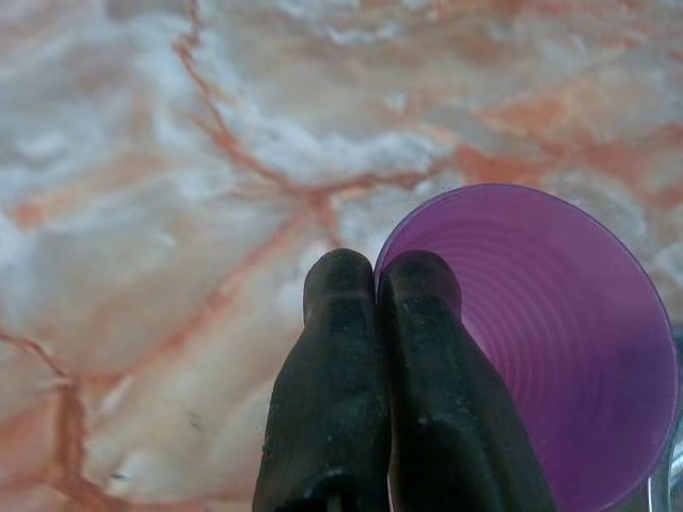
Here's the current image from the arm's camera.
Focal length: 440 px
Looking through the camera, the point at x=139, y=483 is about 16.2cm away.
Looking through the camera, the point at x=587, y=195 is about 26.8cm away.
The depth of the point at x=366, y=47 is 35.6cm.
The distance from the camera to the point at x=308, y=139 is 28.3cm.
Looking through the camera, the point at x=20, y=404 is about 17.6cm away.
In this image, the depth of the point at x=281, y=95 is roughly 30.9cm.
